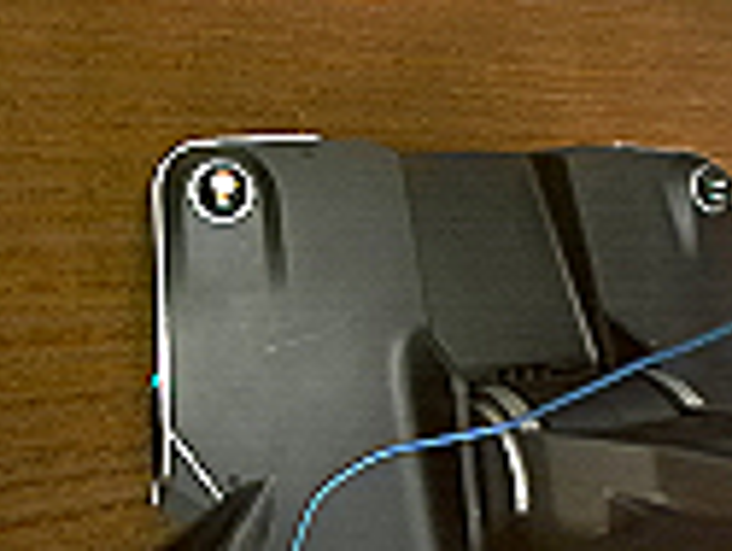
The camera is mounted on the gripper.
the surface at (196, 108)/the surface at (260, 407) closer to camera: the surface at (260, 407)
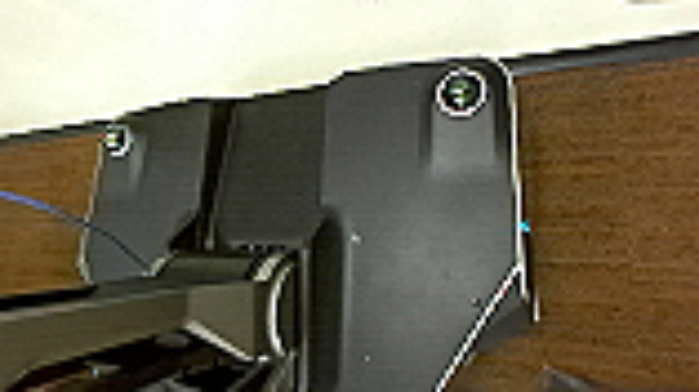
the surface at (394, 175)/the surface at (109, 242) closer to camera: the surface at (394, 175)
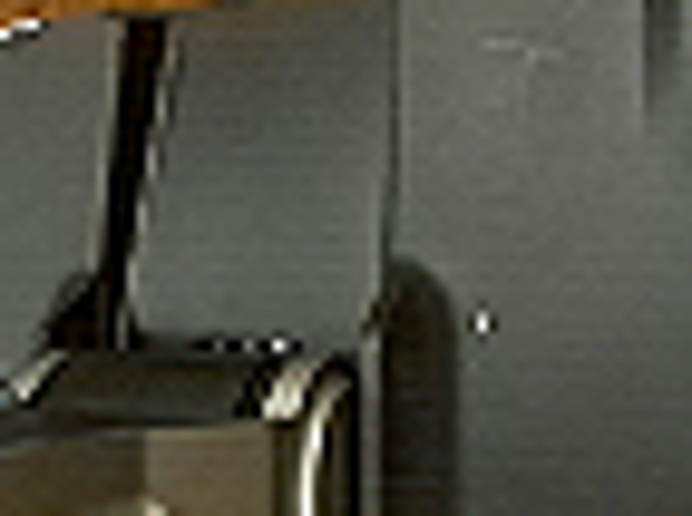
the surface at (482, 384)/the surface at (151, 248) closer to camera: the surface at (482, 384)
